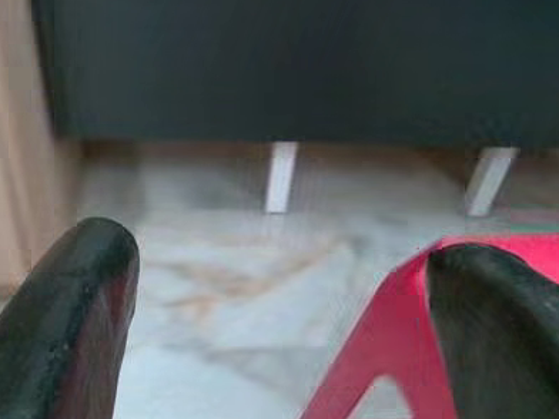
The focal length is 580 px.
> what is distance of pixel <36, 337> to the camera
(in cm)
6.4cm
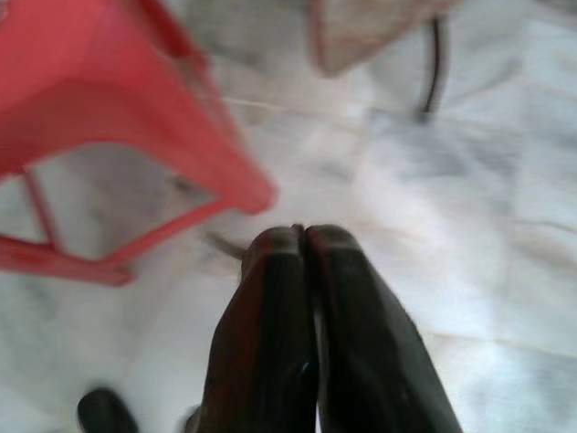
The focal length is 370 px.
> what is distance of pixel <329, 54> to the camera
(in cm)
34.2cm
